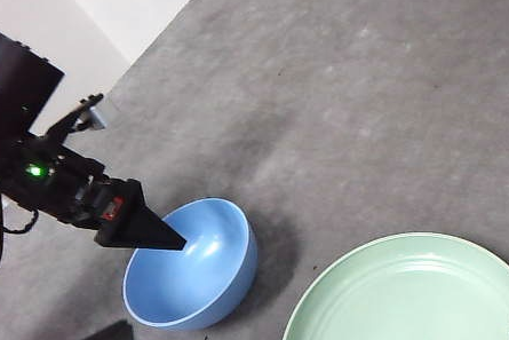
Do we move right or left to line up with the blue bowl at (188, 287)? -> left
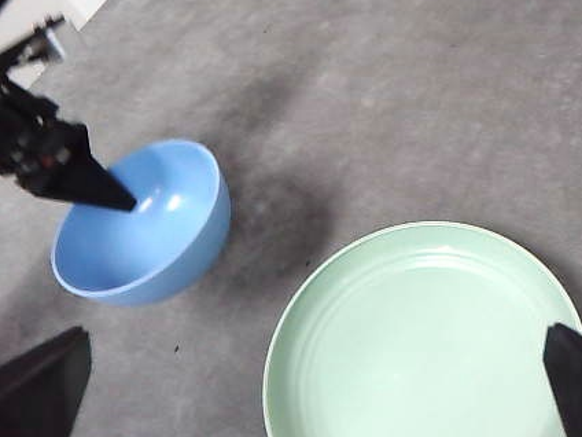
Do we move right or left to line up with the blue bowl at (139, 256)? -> left
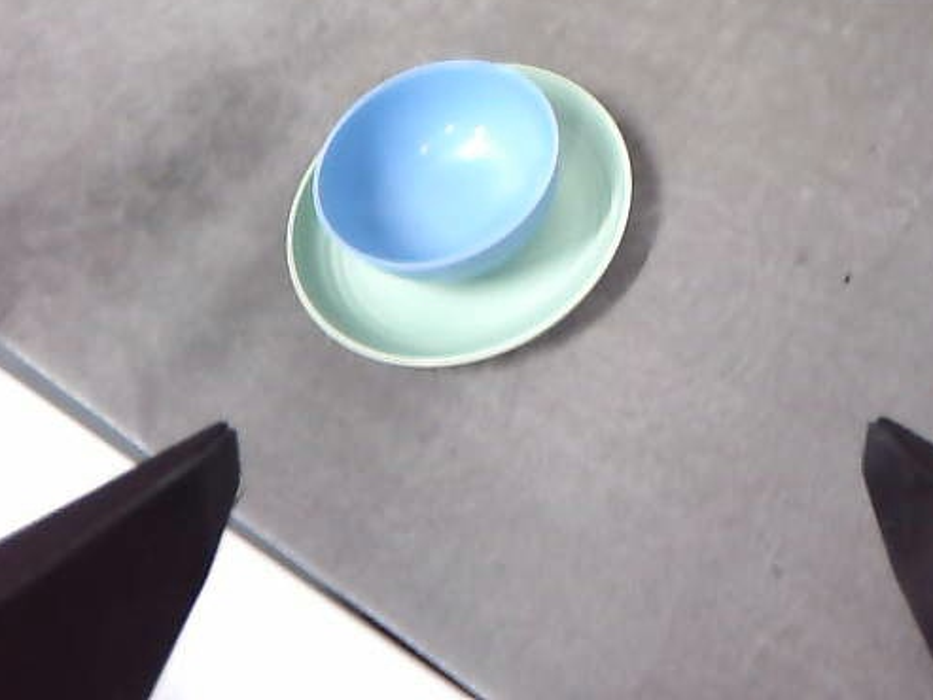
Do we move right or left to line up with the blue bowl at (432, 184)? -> left
